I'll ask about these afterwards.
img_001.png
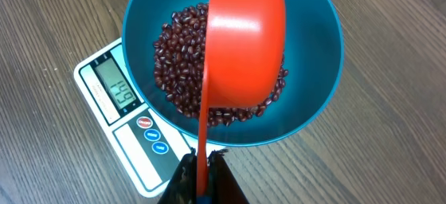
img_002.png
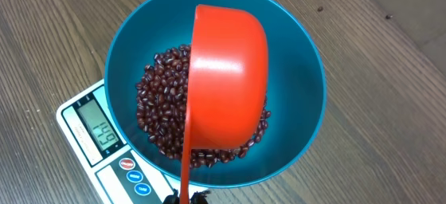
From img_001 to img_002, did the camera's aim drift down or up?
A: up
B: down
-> A
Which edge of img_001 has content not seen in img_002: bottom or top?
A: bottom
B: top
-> A
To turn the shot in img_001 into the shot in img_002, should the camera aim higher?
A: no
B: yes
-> B
